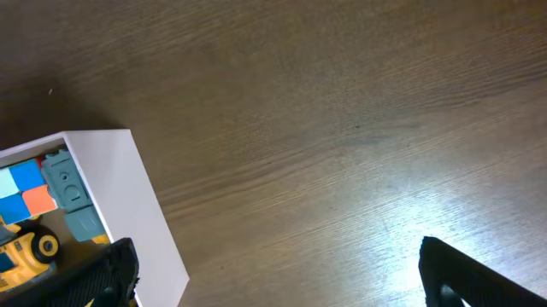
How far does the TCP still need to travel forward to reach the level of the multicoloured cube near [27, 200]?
About 13.9 centimeters along the axis.
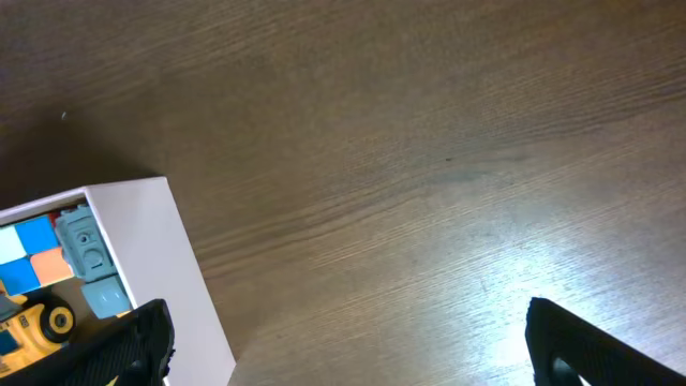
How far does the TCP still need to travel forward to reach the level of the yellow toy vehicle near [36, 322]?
About 13.3 centimeters along the axis.
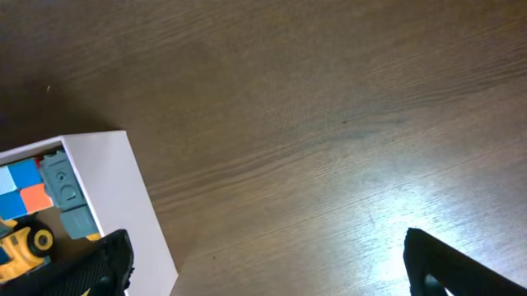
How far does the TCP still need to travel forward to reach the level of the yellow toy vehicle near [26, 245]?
About 13.3 centimeters along the axis.
